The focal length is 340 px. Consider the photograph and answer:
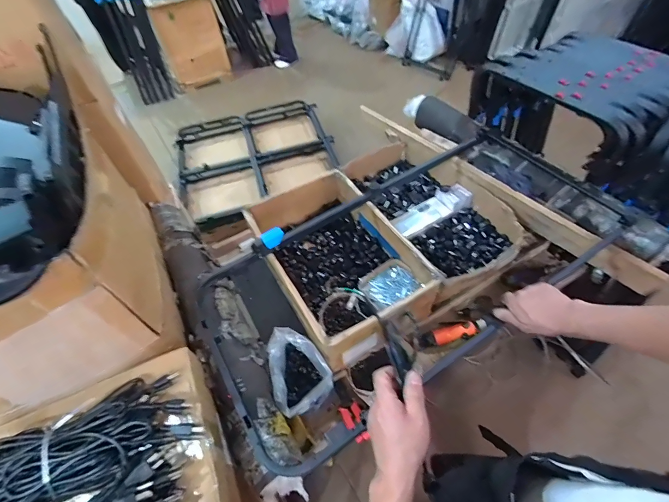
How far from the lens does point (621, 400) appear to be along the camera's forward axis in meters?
1.372

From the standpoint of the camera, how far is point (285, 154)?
7.774 feet

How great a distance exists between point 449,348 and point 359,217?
488 millimetres

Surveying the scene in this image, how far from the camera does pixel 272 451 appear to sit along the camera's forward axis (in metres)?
0.627

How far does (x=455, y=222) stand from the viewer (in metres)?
1.098

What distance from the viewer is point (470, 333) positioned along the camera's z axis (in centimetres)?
94.0

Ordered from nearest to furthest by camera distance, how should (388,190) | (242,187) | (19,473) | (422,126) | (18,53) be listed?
(19,473)
(18,53)
(388,190)
(422,126)
(242,187)

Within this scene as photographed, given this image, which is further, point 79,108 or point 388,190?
point 388,190

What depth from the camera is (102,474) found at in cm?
56.4

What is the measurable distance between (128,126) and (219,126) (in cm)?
169.3

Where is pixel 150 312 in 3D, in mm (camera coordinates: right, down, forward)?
(-360, 120, 664)

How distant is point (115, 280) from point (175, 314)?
26.1cm

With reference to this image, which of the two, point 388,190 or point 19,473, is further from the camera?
point 388,190

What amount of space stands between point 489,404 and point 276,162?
6.143ft

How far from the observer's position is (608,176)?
0.979 meters

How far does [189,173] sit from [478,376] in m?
2.041

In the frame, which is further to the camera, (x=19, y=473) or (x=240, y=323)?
(x=240, y=323)

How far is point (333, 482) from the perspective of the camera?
1.250 metres

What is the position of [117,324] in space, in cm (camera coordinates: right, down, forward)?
(-38.6, 13.1, 60.0)

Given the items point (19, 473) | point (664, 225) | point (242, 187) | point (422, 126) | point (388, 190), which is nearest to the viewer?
point (19, 473)

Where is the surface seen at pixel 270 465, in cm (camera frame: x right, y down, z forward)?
(-11.0, 37.1, 58.4)

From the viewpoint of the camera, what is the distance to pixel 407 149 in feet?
4.231

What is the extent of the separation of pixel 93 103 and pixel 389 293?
2.938 feet
